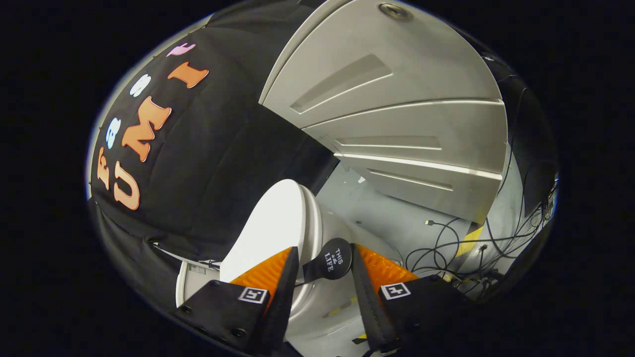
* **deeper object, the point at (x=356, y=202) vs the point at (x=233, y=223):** The point at (x=233, y=223).
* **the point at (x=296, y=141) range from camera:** 104.9 centimetres.
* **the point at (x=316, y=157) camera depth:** 119.6 centimetres.
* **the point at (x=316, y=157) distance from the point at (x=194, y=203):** 97.8 centimetres.
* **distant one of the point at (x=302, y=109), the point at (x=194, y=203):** The point at (x=194, y=203).
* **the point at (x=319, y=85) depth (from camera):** 17.6 centimetres.
